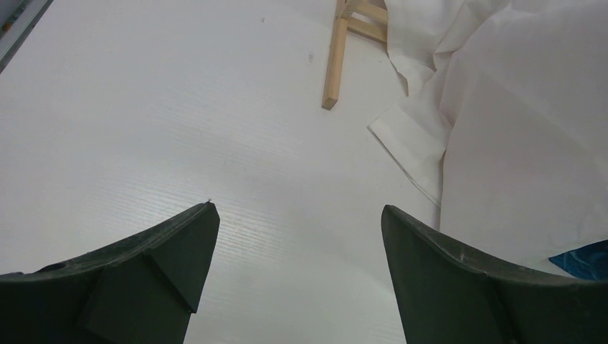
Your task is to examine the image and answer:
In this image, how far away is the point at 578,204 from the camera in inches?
8.85

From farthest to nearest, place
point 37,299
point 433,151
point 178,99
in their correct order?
point 433,151, point 178,99, point 37,299

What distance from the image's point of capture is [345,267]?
1.065 ft

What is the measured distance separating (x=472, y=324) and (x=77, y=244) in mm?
295

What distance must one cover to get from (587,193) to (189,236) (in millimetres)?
269

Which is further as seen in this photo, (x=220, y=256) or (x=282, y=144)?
(x=282, y=144)

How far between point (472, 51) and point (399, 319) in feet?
0.952

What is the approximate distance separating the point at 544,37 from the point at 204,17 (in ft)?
1.099

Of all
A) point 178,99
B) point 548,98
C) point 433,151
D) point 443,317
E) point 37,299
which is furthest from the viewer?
point 433,151

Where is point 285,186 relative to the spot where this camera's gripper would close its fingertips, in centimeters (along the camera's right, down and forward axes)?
(-2.0, -0.5, 17.8)

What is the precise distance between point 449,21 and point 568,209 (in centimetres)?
28.2

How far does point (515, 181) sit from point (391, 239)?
0.708 ft

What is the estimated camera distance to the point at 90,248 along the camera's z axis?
0.256 meters

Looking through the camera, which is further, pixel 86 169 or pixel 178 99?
pixel 178 99

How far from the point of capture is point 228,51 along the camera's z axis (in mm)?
351

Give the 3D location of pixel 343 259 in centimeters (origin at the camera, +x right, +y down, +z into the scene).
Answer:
(3.7, 8.8, 32.7)

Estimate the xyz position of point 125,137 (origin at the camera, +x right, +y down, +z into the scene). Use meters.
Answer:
(-0.172, -0.035, 0.289)

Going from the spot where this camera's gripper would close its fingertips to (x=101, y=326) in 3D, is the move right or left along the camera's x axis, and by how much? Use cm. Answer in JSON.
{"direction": "left", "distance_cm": 4.1}

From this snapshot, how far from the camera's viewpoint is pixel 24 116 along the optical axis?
0.876ft

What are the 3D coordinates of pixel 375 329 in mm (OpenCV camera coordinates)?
(69, 158, 317)

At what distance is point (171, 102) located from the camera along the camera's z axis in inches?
12.32

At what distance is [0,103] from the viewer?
0.264 metres

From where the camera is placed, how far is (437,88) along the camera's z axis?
39.0 cm

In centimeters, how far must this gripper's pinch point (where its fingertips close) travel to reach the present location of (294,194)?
17.9

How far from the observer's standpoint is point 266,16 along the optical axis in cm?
38.3

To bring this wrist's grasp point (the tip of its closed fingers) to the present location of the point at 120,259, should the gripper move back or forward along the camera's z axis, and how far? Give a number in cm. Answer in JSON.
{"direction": "back", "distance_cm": 6.9}

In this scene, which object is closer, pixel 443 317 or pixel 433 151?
pixel 443 317
